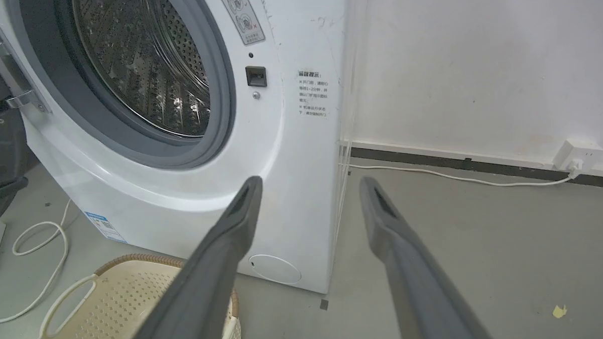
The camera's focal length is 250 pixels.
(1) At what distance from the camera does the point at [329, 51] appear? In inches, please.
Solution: 8.6
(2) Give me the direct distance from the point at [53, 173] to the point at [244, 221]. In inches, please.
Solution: 25.6
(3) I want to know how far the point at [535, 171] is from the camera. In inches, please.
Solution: 29.2
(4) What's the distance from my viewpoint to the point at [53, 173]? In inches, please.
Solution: 19.7
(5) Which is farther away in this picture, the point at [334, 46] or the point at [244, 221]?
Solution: point at [334, 46]
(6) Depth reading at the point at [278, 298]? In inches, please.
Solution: 21.6
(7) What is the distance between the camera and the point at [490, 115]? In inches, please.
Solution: 27.4
